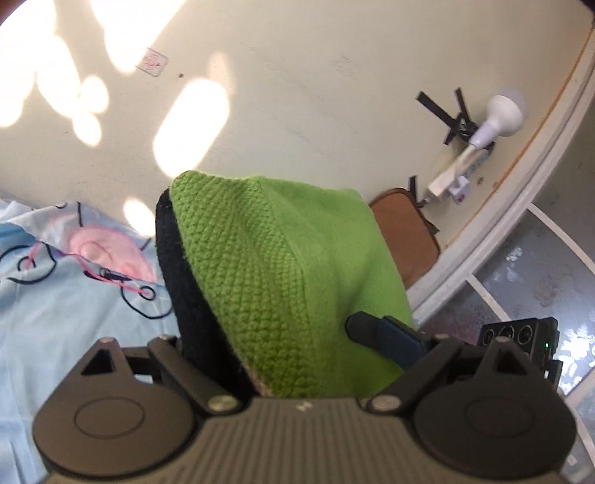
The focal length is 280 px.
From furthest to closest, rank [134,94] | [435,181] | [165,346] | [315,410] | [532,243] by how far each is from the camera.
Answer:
[532,243] > [435,181] > [134,94] > [165,346] > [315,410]

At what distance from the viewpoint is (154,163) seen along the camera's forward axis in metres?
0.279

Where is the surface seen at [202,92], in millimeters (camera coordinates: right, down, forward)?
(-110, -177, 250)

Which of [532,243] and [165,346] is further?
[532,243]

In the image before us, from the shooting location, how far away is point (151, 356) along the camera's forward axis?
0.078 m

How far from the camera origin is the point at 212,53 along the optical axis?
223 mm

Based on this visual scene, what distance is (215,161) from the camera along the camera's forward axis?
31.3cm

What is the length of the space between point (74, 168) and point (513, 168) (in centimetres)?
94.2

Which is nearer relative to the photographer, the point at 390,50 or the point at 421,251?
the point at 390,50

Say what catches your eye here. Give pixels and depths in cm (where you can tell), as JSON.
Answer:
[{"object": "brown cushion", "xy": [407, 238], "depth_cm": 54.0}, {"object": "power strip", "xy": [456, 175], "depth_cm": 40.9}, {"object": "green garment", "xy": [298, 276]}, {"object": "light blue cartoon-print sheet", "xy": [67, 298]}, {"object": "cream wall", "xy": [316, 86], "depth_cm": 29.4}, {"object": "frosted window", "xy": [536, 279]}]

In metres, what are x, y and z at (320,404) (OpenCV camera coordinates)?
(0.004, 0.038, 0.063)

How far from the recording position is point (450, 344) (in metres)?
0.085

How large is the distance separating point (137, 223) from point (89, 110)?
0.165 meters

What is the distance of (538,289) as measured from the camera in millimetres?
519

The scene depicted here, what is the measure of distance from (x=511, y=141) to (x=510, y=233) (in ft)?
0.840

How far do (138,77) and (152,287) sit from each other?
9.40 inches

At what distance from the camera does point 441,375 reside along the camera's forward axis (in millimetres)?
73

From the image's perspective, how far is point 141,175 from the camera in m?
0.281
